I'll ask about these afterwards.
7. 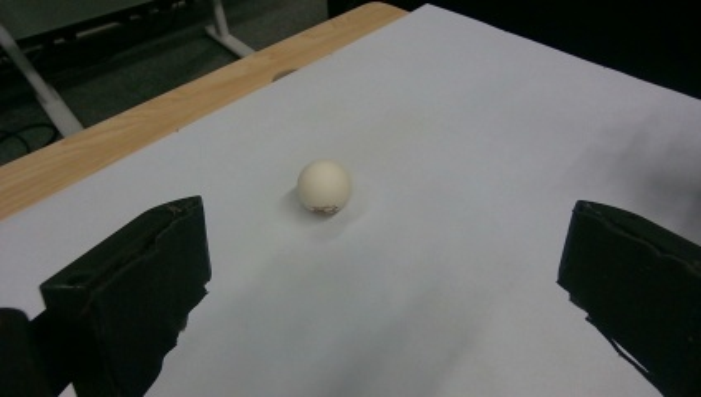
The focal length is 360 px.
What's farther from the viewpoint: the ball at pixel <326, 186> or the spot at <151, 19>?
the spot at <151, 19>

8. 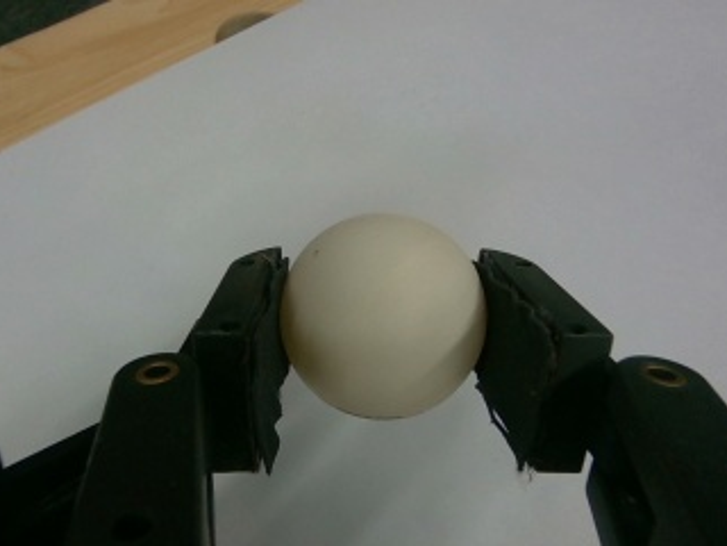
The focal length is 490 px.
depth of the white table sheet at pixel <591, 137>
24 cm

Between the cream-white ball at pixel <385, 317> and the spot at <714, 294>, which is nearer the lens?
the cream-white ball at pixel <385, 317>

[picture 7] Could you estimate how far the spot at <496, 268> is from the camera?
25 cm

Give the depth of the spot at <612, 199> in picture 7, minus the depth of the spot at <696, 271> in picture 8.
9 cm

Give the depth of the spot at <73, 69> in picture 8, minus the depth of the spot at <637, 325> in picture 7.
20 cm

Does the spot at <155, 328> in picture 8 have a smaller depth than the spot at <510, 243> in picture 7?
yep

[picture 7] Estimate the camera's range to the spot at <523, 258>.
25 cm

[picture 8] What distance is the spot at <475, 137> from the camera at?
23 cm

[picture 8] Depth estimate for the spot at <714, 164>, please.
24 cm

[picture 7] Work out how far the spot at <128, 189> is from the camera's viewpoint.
29 cm

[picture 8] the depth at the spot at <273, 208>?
20 cm

